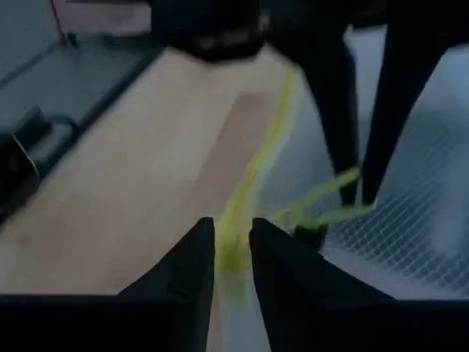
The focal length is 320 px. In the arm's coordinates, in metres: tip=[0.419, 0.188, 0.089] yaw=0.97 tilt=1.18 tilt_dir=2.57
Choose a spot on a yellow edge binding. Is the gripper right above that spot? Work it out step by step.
Yellow edge binding: at (254, 174)
Spot straight below the gripper: (230, 329)
Error right in the image ≈ 0.024 m
Error up in the image ≈ 0.111 m
Image right, in the arm's axes = (cos(yaw), sin(yaw)) = (cos(0.97), sin(0.97)) = (0.565, 0.825)
Image up, in the arm's axes = (-sin(yaw), cos(yaw)) = (-0.825, 0.565)
Move = error right * image right + error up * image up = 0.024 * (0.565, 0.825) + 0.111 * (-0.825, 0.565) = (-0.078, 0.083) m
Goal = tip + move = (0.419, 0.188) + (-0.078, 0.083) = (0.341, 0.271) m
Length of the move = sqrt((-0.078)^2 + 0.083^2) = 0.114 m
Lined up (within 0.02 m)? 0.114 >= 0.02, so no
